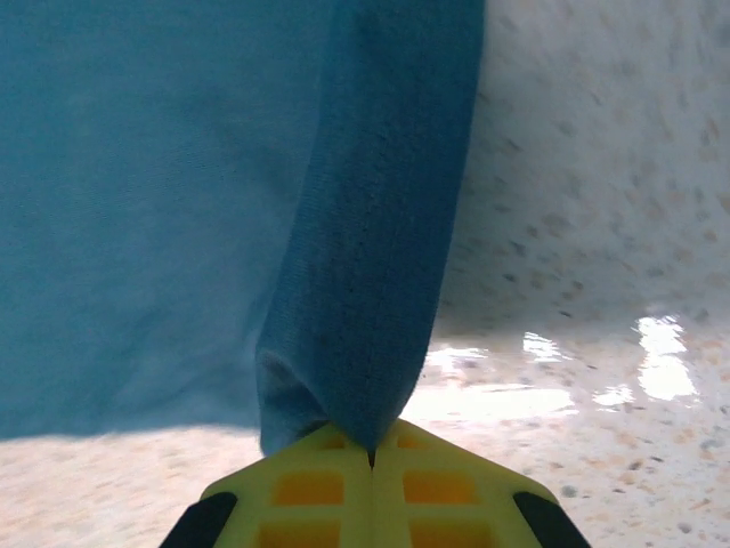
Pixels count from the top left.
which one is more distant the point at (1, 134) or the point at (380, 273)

the point at (1, 134)

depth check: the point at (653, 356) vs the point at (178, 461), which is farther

the point at (178, 461)

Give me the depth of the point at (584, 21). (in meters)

about 0.086 meters

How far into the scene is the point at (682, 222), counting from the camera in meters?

about 0.092 meters

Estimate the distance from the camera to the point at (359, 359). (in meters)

about 0.084 meters

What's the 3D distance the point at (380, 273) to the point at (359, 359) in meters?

about 0.017 meters

